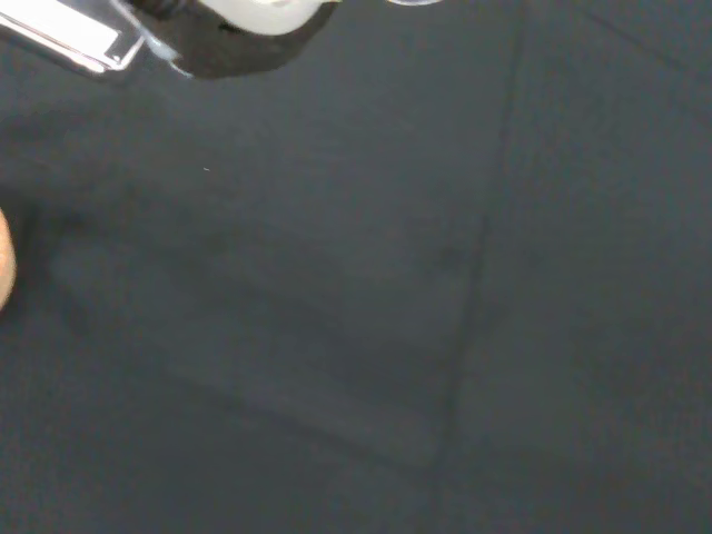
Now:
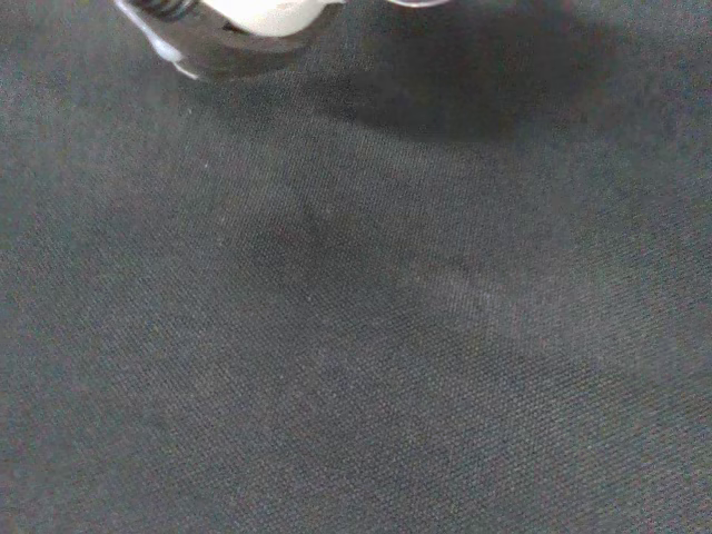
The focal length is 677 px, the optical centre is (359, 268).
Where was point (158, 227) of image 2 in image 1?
[170, 348]
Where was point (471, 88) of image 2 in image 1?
[306, 306]
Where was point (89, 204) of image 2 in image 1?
[140, 332]
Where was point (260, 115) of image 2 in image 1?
[218, 302]
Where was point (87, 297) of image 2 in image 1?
[139, 376]
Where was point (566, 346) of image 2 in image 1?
[322, 422]
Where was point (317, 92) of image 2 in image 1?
[243, 295]
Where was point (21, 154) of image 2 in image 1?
[108, 302]
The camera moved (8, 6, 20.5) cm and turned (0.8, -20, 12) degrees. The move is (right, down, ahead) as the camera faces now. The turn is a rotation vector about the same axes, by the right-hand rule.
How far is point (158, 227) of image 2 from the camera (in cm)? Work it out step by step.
In image 1: (170, 348)
Lens distortion: small
With the camera's turn undone = (170, 348) rotated by (-0.8, 20, -12) degrees = (430, 367)
Parallax in x = 430 - 158 = 272 px
Pixels from centre = 430 - 359 = 71 px
Depth = (focal length * move right - pixels from centre * move ahead) / parallax = (677 * 8 - 71 * 20.5) / 272 = (5416 - 1455.5) / 272 = 3960.5 / 272 = 14.6 cm
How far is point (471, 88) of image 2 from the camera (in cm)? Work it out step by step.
In image 1: (306, 306)
Lens distortion: small
With the camera's turn undone = (306, 306) rotated by (-0.8, 20, -12) degrees = (556, 302)
Parallax in y = 302 - 88 = 214 px
Pixels from centre = 302 - 268 = 34 px
Depth = (focal length * move down - pixels from centre * move ahead) / parallax = (677 * 6 - 34 * 20.5) / 214 = (4062 - 697) / 214 = 3365 / 214 = 15.7 cm
